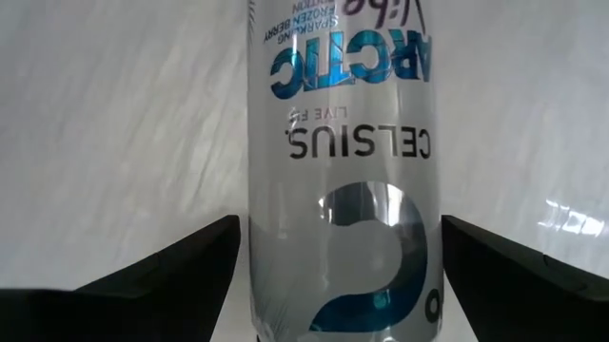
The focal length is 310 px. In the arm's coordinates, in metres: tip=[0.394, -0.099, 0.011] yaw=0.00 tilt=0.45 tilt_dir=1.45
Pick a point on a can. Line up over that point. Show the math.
Can: pixel (343, 180)
Going straight down, the gripper lands at: (335, 227)
Offset right in the picture ≈ -0.002 m
Offset up in the picture ≈ 0.014 m
Picture right, in the arm's axes = (cos(yaw), sin(yaw)) = (cos(0.00), sin(0.00)) = (1.000, 0.000)
Picture up, in the arm's axes = (-sin(yaw), cos(yaw)) = (0.000, 1.000)
Move = offset right × picture right + offset up × picture up = -0.002 × (1.000, 0.000) + 0.014 × (0.000, 1.000) = (-0.002, 0.014) m
New position = tip + move = (0.394, -0.099) + (-0.002, 0.014) = (0.392, -0.085) m
Distance to move = √((-0.002)² + 0.014²) = 0.014 m
Lined up before the move (within 0.02 m)? 0.014 < 0.02, so yes
